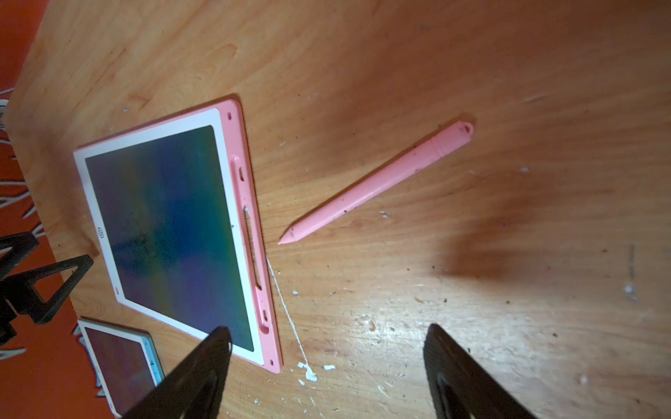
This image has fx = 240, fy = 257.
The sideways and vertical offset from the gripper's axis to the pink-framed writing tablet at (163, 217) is 161 millimetres to the left and 21 millimetres down.
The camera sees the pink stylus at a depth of 117 millimetres.
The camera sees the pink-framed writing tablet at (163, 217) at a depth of 224 millimetres.
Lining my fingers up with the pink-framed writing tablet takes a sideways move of 161 millimetres to the left.
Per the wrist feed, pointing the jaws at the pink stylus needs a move up.
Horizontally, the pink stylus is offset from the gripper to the right.
